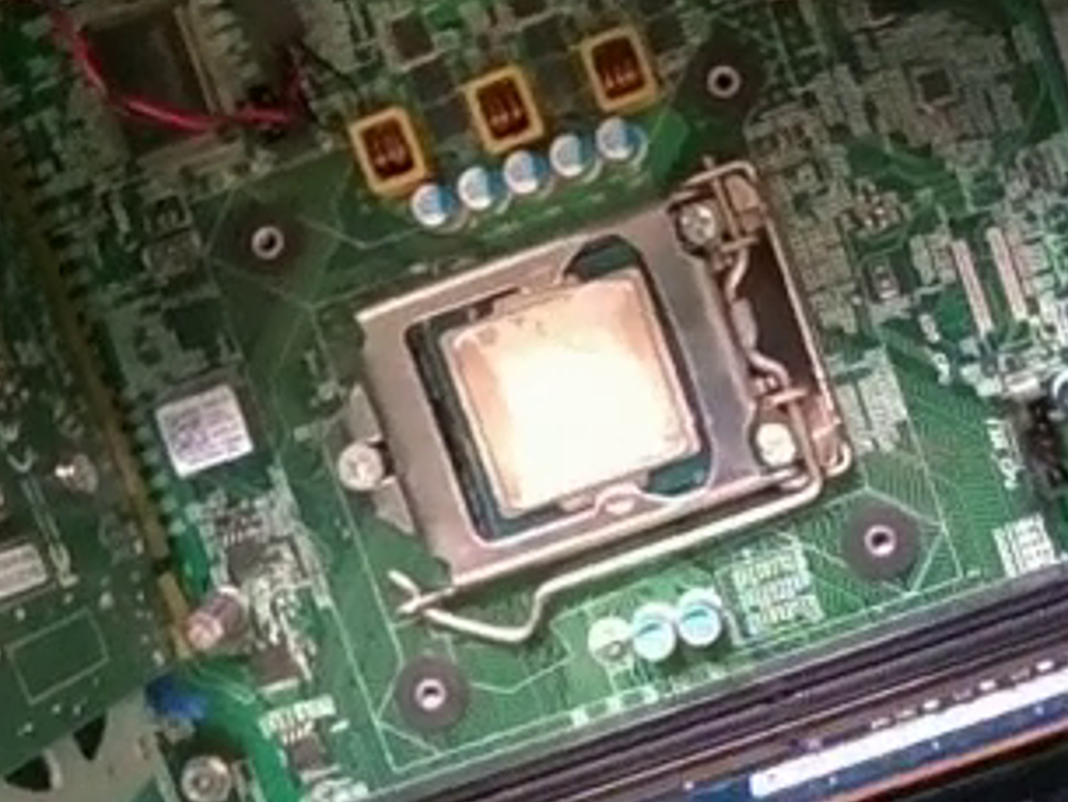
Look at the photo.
> width of the CPU socket? (Unit: cm)
5.1 cm or so.
> Determine the length of the CPU socket. (Unit: cm)
7.2 cm end to end.
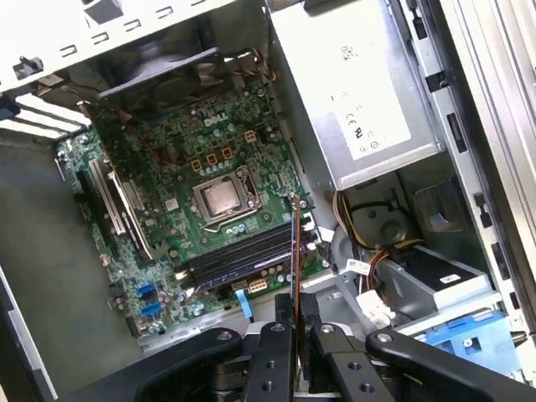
> width of the square processor socket? (Unit: cm)
6.8 cm or so.
